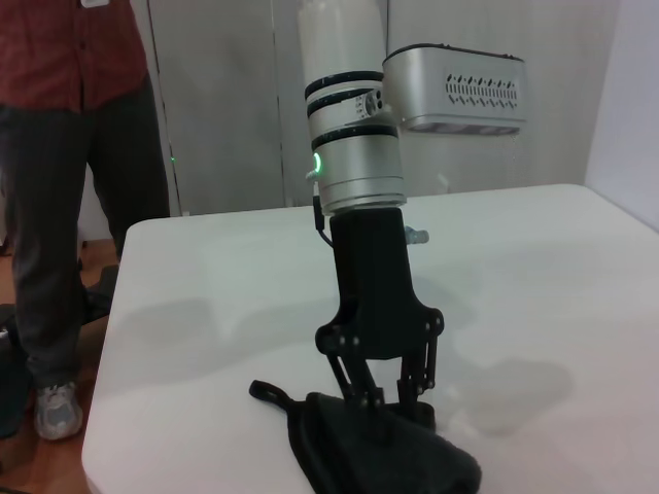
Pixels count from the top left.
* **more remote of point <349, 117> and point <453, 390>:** point <453, 390>
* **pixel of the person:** <71, 155>
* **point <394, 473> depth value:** 0.37 m
